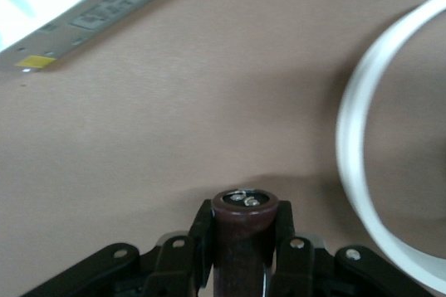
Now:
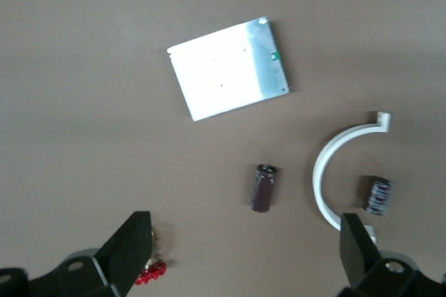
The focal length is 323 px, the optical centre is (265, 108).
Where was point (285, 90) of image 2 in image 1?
out of view
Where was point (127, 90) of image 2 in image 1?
out of view
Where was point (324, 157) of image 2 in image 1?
[357, 96]
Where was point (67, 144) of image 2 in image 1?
out of view
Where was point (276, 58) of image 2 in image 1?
out of view
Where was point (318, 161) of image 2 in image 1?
[343, 117]
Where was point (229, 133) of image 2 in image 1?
[111, 103]
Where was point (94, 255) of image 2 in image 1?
on the gripper
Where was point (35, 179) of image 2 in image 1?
out of view
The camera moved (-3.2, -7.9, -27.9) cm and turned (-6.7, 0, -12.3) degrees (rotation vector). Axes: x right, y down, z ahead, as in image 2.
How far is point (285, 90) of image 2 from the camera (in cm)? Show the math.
Same point in image 1: out of view, so can't triangulate
Depth ≈ 40.6 cm
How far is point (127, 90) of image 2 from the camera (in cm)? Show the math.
Same point in image 1: out of view, so can't triangulate
Depth ≈ 45.7 cm
